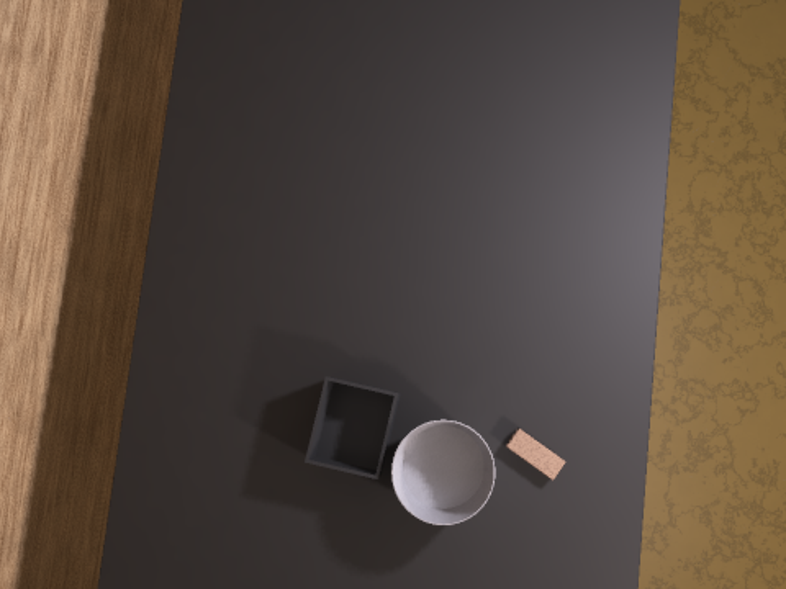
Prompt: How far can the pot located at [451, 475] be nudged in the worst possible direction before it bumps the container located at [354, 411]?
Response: 0.012 m.

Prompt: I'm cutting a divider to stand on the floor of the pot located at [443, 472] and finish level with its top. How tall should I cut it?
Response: 0.064 m.

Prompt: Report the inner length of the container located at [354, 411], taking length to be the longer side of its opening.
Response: 0.090 m.

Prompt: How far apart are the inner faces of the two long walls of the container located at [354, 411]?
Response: 0.076 m.

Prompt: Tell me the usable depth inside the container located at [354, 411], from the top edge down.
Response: 0.051 m.

